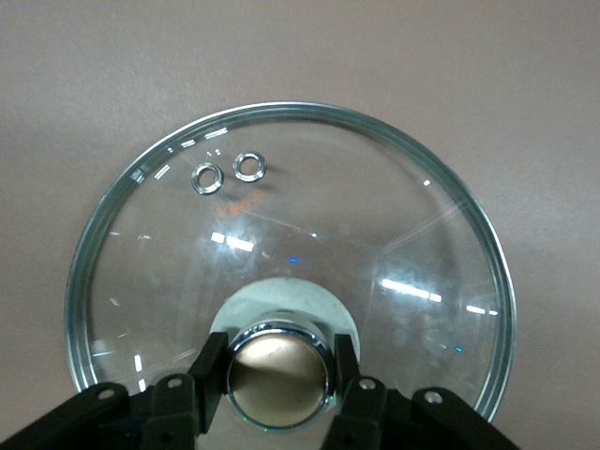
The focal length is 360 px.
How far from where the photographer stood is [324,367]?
134 millimetres

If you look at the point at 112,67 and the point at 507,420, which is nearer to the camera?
the point at 112,67

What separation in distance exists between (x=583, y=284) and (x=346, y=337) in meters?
0.17

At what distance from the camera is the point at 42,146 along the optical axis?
0.20 metres

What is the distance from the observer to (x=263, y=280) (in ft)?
0.53

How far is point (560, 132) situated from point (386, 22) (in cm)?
12.0

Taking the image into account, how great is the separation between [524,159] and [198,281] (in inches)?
7.95

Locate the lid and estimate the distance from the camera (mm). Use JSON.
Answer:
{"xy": [375, 216], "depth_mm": 209}

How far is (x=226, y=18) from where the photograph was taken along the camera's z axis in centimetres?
19.3

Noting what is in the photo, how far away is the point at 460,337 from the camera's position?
21.5cm

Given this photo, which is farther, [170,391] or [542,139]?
[542,139]

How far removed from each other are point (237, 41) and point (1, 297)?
194 millimetres

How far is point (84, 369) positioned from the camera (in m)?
0.20

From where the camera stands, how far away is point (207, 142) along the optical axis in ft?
0.66

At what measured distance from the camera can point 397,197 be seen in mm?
209

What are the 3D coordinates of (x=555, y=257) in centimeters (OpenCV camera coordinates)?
(15.4, 1.7, 22.0)

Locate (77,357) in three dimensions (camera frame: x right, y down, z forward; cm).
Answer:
(-12.7, 7.2, 20.2)

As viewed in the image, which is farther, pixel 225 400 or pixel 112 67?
pixel 225 400
